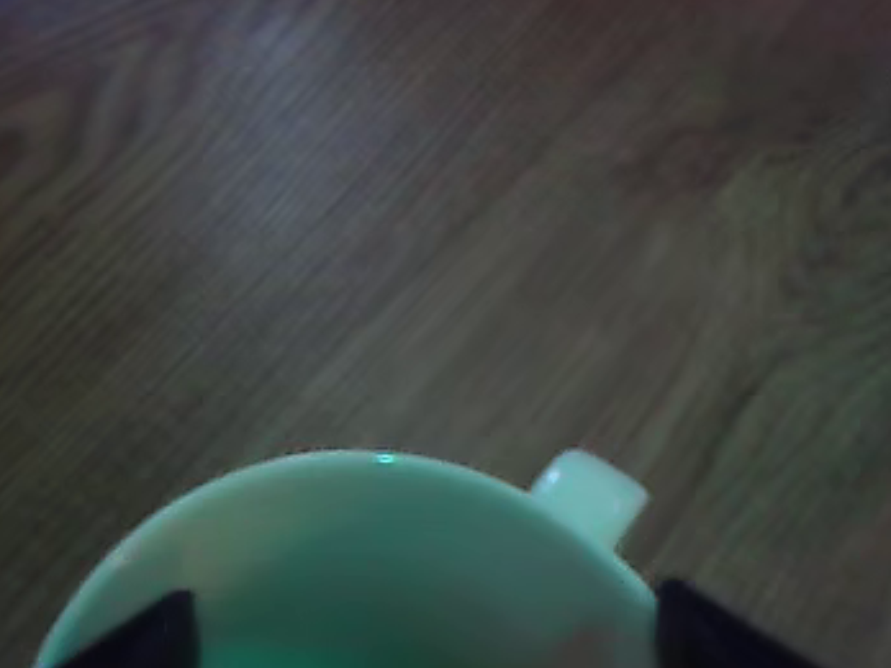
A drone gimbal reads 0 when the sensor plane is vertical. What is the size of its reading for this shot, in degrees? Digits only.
49
